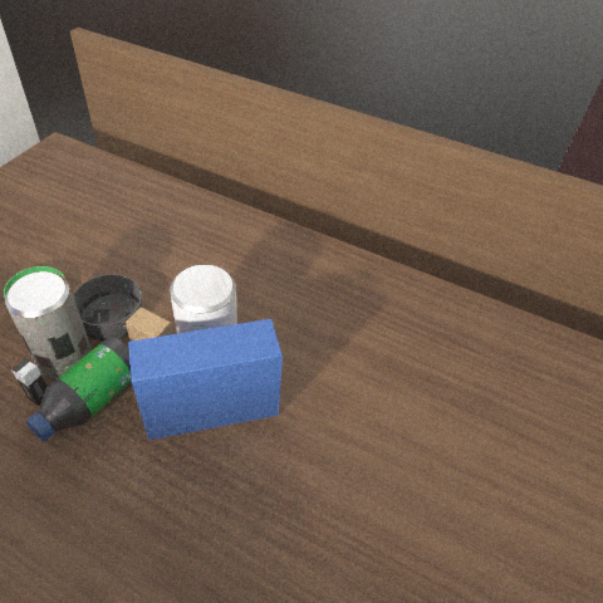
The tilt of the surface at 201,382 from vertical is 0°.
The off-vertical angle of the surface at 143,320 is 90°.
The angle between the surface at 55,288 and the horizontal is 0°.
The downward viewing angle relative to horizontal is 48°.
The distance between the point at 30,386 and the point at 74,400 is 6.3 cm.
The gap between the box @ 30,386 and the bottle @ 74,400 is 1.5 cm.
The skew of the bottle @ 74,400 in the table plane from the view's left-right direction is 55°.
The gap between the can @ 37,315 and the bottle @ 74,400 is 1.1 cm.
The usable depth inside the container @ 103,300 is 3.4 cm.
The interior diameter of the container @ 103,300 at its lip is 8.5 cm.
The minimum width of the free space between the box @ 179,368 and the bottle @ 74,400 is 2.2 cm.
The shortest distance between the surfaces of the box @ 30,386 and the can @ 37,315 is 1.3 cm.
